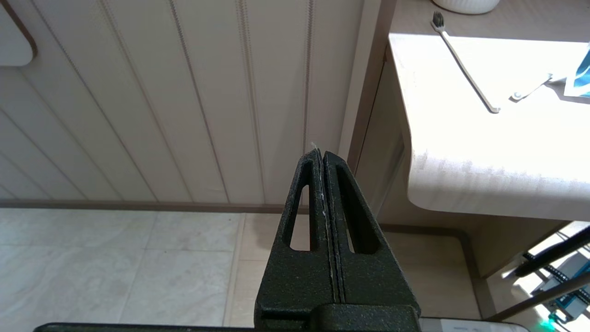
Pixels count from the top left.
The point at (62,222) has a depth from the camera of 103.8cm.
Between the point at (202,256) and the point at (505,91), the object deeper in the scene is the point at (202,256).
Straight-line distance, the point at (62,222) to the point at (570,26): 140.1cm.
In the depth comparison of the point at (486,148) and the point at (570,26), the closer one is the point at (486,148).
Measured from the camera, the point at (280,120) is 72.7cm away.
The distance between the lens and the point at (121,144) is 82.2cm.
The distance separating the point at (121,144) and the point at (280,120) is roughly 45.6cm.
